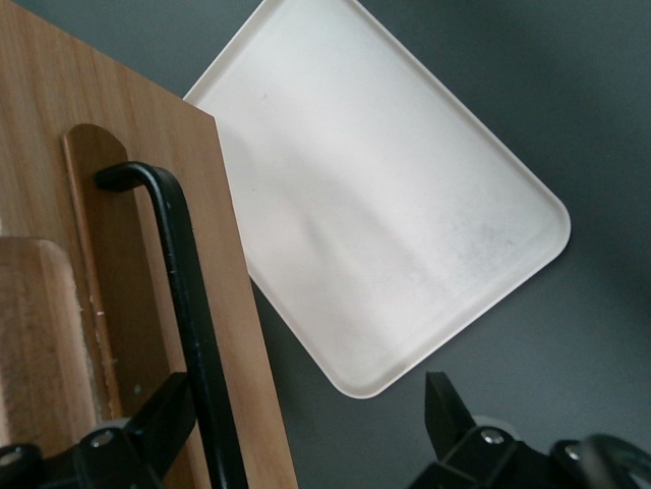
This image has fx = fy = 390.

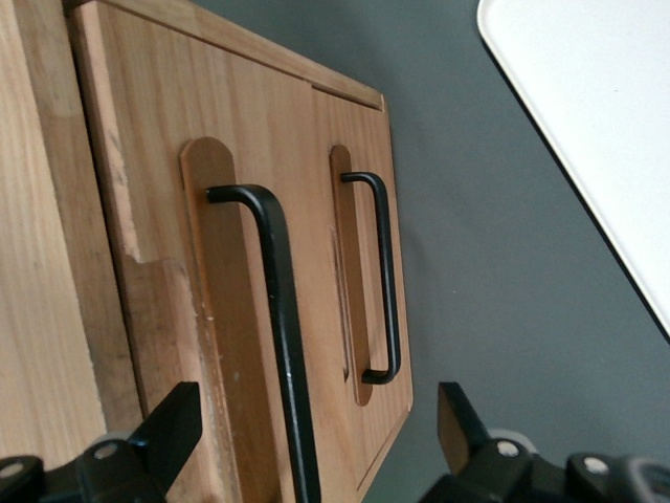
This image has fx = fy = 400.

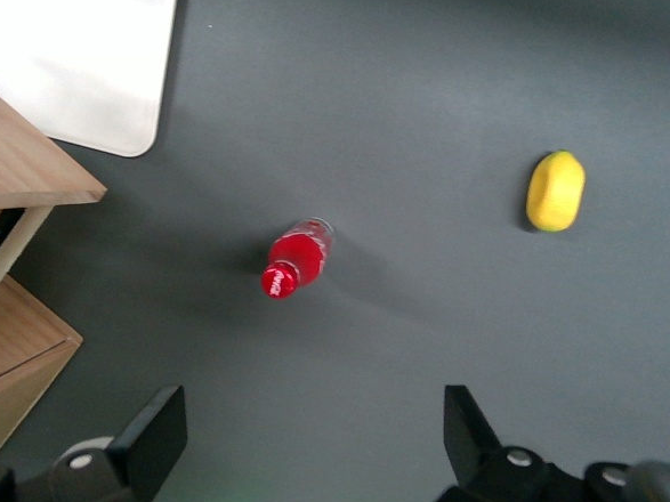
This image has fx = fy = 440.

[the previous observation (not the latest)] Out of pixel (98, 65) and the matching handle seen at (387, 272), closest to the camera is pixel (98, 65).
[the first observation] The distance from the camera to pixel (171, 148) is 8 inches.
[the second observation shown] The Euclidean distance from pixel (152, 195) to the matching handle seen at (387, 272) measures 7 inches.
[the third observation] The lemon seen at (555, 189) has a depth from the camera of 17 inches.
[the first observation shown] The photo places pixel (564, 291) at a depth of 13 inches.
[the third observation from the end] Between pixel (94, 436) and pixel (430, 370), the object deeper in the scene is pixel (430, 370).
